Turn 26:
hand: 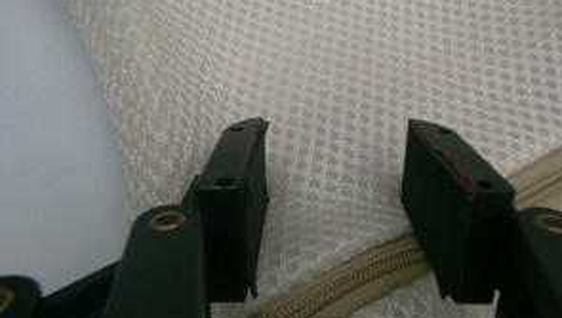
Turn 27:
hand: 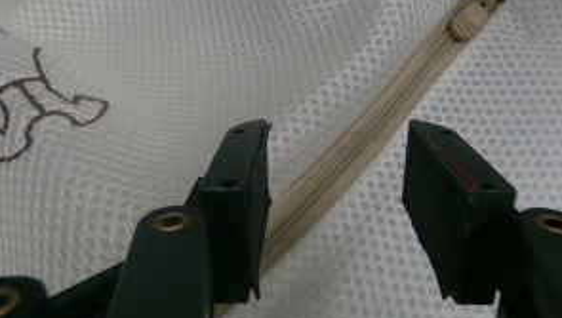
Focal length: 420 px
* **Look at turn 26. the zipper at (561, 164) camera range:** 0.10m
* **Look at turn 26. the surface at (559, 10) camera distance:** 0.13m
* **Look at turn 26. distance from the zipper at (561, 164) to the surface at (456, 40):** 0.06m
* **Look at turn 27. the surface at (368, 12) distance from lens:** 0.17m
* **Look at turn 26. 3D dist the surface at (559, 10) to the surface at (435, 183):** 0.10m
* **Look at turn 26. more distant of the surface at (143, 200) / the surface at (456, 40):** The surface at (456, 40)
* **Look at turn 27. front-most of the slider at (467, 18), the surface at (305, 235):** The surface at (305, 235)
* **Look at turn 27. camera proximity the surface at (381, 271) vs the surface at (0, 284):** The surface at (0, 284)
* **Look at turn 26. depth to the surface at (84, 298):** 0.06m
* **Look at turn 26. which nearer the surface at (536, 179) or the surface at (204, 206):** The surface at (204, 206)
